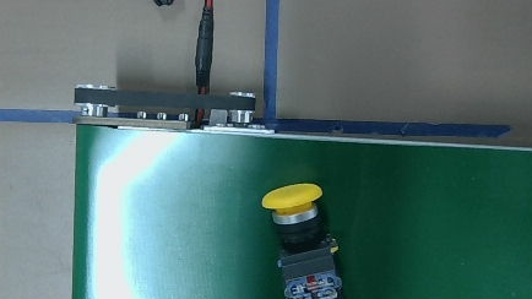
est. length of the yellow-capped button - 0.04 m
the yellow-capped button est. width - 0.02 m
camera range to the yellow-capped button - 0.36 m
